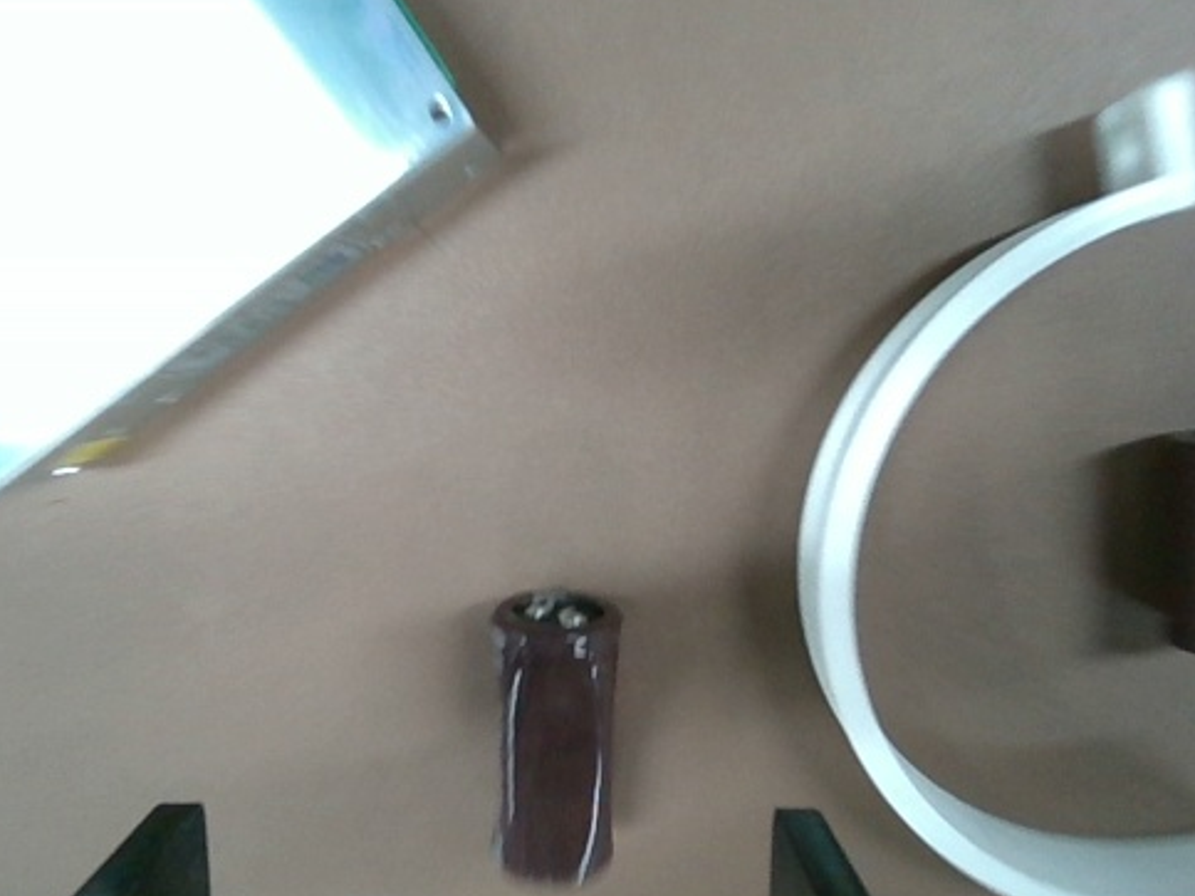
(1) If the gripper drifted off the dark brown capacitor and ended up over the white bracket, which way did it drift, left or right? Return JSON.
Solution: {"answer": "right"}
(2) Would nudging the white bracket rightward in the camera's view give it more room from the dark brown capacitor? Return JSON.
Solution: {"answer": "yes"}
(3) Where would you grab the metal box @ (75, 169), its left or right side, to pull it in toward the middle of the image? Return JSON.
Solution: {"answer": "right"}
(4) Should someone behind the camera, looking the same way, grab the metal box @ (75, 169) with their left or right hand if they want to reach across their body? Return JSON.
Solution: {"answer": "right"}
